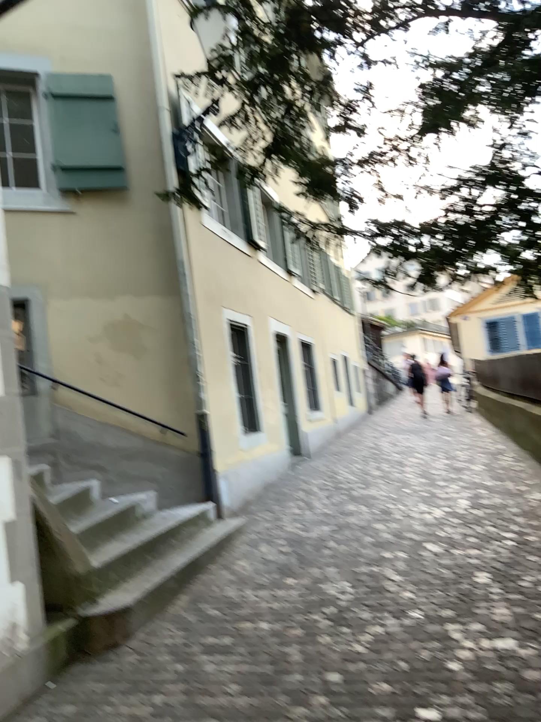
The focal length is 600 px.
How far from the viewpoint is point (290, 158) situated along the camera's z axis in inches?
153

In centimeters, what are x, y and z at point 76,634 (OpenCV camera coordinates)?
(-113, 159, 348)

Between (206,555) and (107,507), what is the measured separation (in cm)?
90

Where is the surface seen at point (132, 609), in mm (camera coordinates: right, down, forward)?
(-901, 1619, 3902)

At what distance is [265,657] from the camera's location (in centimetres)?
322

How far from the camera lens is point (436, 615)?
3.48m

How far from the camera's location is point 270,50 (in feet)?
10.8

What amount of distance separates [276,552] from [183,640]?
1576mm

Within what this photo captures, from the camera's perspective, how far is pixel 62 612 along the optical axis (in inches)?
139

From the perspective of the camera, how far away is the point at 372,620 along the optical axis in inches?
139

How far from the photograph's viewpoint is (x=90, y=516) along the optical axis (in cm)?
461

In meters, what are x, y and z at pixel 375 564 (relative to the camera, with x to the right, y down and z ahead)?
(0.77, 1.53, 4.49)

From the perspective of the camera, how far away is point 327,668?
9.95 ft

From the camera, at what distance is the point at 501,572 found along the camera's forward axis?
399 centimetres
